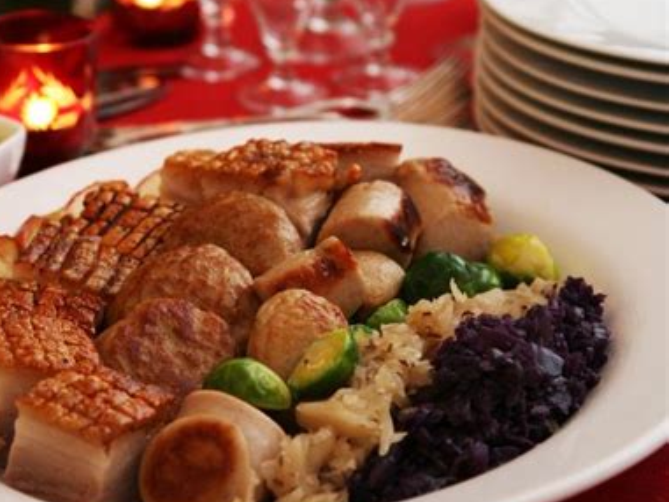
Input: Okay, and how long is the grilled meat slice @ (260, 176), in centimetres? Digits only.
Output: 9.2
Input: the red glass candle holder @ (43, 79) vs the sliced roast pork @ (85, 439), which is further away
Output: red glass candle holder
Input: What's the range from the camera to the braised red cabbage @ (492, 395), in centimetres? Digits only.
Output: 96.4
